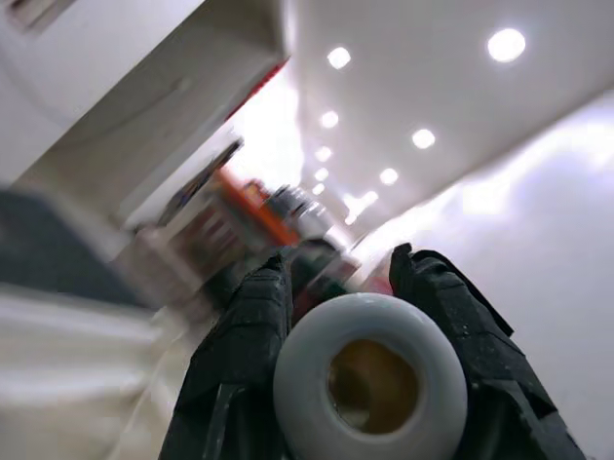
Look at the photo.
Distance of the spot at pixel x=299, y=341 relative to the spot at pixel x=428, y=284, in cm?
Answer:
3
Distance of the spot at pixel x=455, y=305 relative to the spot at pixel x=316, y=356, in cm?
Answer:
3
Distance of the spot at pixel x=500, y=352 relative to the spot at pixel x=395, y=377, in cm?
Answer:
2
